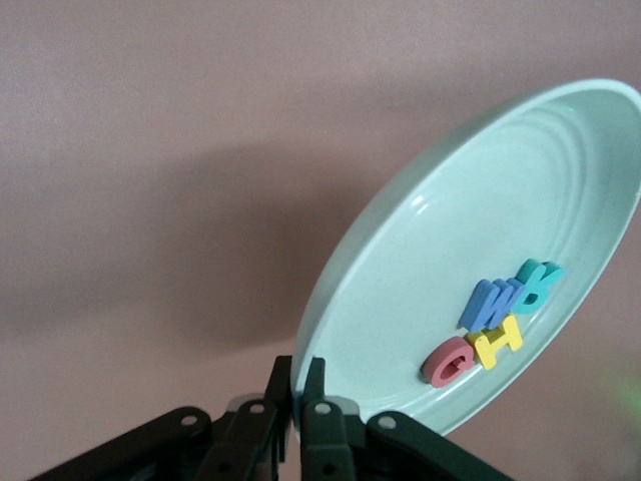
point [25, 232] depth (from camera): 0.304 metres
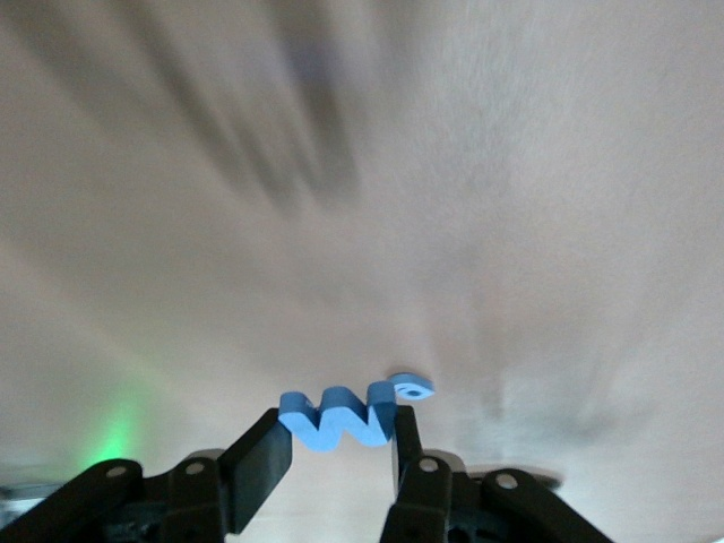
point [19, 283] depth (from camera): 0.248 metres
